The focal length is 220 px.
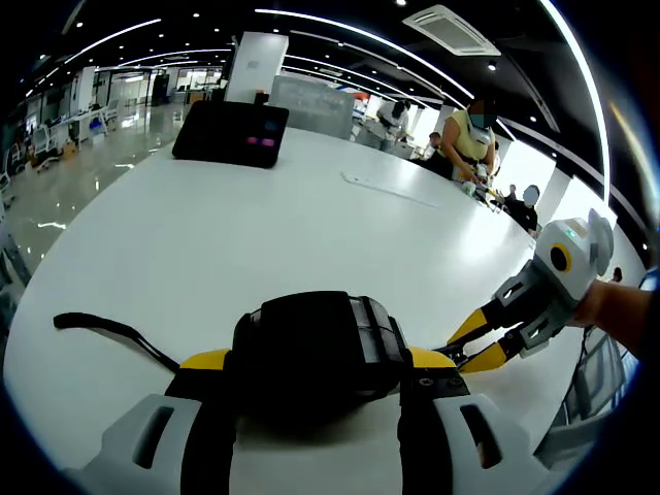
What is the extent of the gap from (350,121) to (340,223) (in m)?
1.021

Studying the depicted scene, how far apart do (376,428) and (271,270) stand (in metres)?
0.173

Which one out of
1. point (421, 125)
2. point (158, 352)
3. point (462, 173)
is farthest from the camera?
point (421, 125)

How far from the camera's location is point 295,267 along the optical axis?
227 mm

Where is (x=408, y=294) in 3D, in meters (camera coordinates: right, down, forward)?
(0.101, 0.052, 0.242)

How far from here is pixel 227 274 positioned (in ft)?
0.633

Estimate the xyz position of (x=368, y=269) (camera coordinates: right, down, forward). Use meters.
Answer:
(0.054, 0.023, 0.258)

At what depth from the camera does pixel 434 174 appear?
1.148m

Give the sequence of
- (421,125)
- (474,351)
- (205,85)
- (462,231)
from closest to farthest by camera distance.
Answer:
(474,351) < (462,231) < (205,85) < (421,125)

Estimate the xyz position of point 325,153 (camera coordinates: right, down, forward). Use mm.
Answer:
(5, -319, 661)

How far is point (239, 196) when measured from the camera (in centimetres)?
30.8

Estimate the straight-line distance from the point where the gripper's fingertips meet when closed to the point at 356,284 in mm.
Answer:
123

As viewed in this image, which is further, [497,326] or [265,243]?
[265,243]

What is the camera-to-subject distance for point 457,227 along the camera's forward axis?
505mm

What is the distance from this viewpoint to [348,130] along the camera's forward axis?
42.68 inches

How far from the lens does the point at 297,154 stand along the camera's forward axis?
56.6 cm

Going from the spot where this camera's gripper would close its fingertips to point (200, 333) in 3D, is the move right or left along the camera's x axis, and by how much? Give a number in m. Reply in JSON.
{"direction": "left", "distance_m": 0.099}

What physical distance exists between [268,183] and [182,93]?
5811 mm

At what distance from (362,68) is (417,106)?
2.097 meters

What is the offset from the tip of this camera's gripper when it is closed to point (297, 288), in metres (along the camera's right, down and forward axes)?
(-0.029, -0.023, 0.091)

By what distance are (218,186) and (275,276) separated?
0.691 feet

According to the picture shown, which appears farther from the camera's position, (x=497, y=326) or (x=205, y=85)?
(x=205, y=85)

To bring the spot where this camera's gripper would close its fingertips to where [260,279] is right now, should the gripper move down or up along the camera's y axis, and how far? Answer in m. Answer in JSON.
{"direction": "up", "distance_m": 0.031}

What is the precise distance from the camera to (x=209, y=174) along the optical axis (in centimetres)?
34.2

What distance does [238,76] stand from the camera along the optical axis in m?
3.570

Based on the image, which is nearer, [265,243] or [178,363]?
[178,363]

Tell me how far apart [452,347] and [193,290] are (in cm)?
25.0
